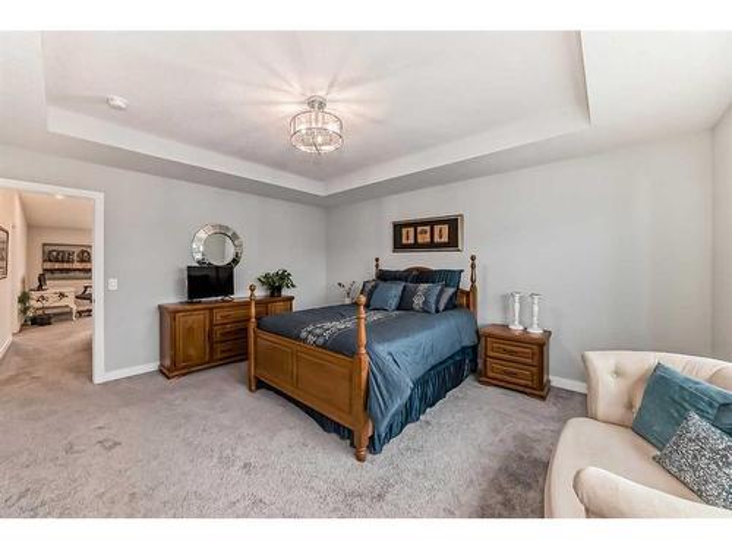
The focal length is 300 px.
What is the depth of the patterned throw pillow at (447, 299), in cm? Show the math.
Endpoints: (448, 286), (442, 311)
True span ≈ 30.0 cm
Apparent span = √((448 - 442)² + (311 - 286)²) = 26 px
Depth = focal length · true span / apparent span = 300 · 30.0 / 26 = 346.2 cm
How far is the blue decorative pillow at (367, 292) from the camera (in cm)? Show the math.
Endpoints: (376, 279), (366, 305)
True span ≈ 36.6 cm
Apparent span = √((376 - 366)² + (305 - 279)²) = 28 px
Depth = focal length · true span / apparent span = 300 · 36.6 / 28 = 392.1 cm
